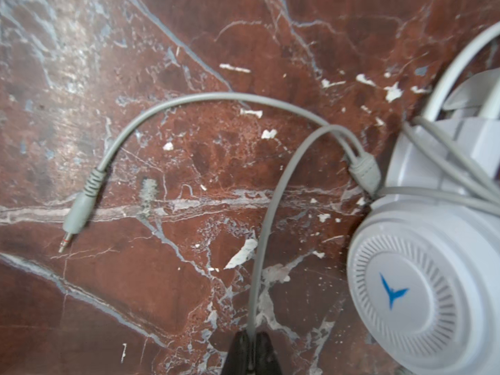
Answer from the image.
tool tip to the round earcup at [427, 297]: 8.6 cm
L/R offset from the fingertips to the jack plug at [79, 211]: left by 8.6 cm
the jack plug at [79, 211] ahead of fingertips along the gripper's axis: 4.8 cm
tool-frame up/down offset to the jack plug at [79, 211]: up by 3.1 cm
